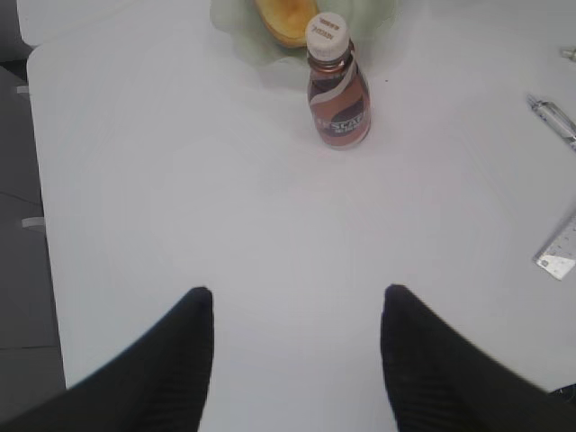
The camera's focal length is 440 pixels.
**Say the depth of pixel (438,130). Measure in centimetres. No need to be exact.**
46

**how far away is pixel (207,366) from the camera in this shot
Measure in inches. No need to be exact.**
4

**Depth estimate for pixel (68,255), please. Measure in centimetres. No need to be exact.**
51

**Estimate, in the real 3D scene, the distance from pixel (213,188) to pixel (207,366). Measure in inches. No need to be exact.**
15

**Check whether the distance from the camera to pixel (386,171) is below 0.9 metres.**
yes

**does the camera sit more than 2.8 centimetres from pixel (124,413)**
yes

